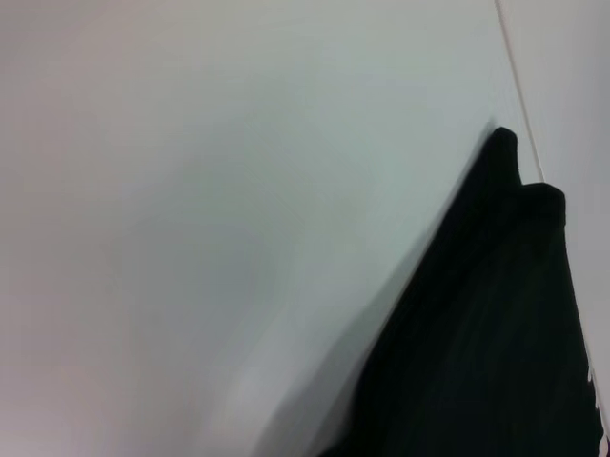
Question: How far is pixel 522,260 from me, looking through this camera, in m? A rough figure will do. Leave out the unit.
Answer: 0.26

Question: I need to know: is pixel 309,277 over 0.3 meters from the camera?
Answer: No.

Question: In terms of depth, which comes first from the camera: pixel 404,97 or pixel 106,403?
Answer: pixel 106,403

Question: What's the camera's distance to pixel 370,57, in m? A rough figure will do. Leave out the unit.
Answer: 0.21

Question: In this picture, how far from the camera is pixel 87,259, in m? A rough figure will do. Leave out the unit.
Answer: 0.13

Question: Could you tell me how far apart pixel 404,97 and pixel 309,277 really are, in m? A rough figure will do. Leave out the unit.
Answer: 0.09

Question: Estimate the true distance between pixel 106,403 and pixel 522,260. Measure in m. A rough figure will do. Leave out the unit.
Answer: 0.19

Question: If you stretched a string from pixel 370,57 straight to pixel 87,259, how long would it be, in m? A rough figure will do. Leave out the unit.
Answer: 0.13

